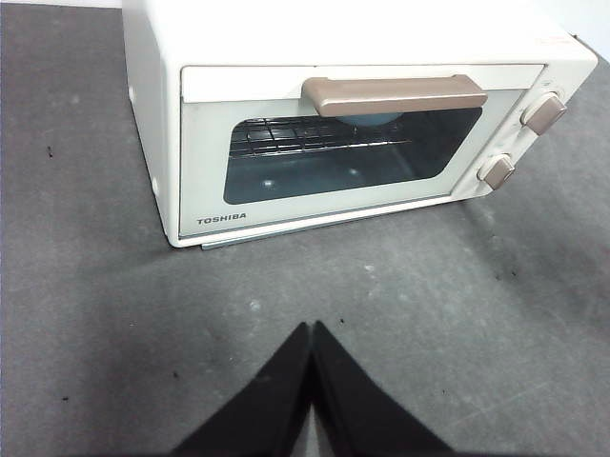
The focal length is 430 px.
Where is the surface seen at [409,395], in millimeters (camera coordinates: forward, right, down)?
(366, 82, 140)

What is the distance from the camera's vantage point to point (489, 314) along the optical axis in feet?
1.445

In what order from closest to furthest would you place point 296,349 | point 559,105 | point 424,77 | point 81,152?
1. point 296,349
2. point 424,77
3. point 559,105
4. point 81,152

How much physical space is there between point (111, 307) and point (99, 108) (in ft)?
0.825

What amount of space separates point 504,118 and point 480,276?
169 mm

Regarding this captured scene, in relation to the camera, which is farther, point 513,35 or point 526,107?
point 526,107

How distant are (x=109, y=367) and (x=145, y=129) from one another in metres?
0.196

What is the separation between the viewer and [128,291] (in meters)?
0.361

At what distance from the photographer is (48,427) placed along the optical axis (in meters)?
0.289

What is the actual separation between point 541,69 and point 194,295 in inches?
13.62

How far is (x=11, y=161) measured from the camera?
1.358 feet

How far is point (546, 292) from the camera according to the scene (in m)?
0.479

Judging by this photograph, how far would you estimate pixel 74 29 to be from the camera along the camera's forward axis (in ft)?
1.843

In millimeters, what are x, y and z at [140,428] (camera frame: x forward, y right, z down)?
(303, -119, 139)

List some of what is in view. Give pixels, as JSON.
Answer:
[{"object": "bowl", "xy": [372, 120]}, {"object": "oven", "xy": [353, 125]}]

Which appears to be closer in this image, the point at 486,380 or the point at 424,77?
the point at 424,77

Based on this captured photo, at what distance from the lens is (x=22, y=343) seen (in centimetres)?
31.7

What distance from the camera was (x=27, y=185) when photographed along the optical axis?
0.401m
